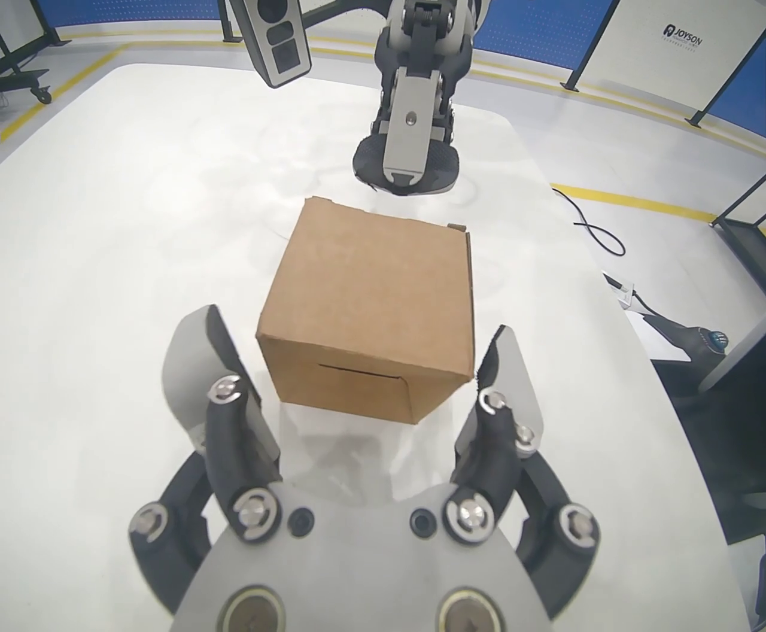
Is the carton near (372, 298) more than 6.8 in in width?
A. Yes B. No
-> B
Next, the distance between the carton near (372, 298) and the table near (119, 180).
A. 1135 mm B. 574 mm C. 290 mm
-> C
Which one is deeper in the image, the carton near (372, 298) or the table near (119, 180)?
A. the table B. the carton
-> A
